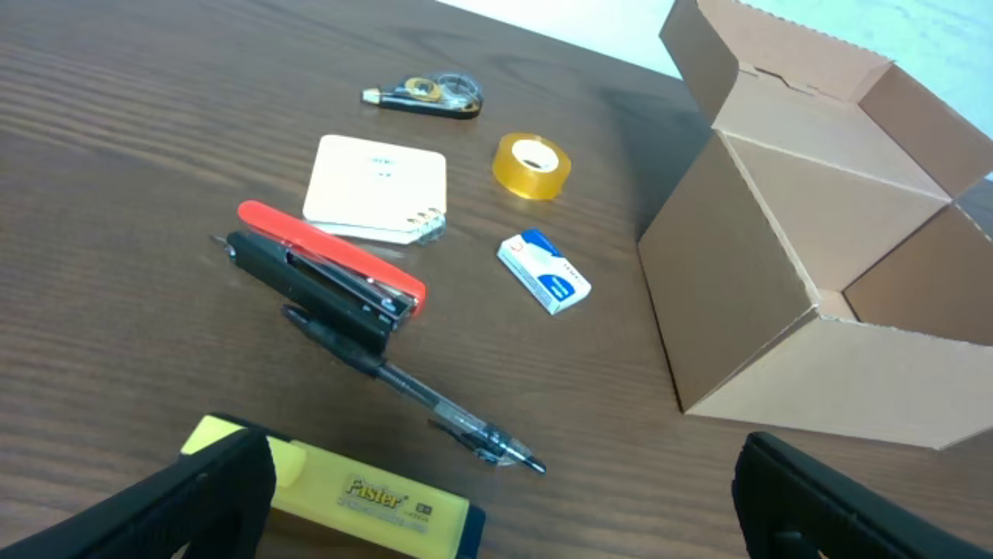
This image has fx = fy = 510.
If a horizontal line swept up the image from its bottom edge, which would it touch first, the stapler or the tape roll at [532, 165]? the stapler
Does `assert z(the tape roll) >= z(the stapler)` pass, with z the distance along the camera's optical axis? yes
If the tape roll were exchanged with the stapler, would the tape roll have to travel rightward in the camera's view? no
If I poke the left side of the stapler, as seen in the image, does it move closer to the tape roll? yes
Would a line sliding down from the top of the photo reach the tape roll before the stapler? yes
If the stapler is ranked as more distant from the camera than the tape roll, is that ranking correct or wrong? wrong
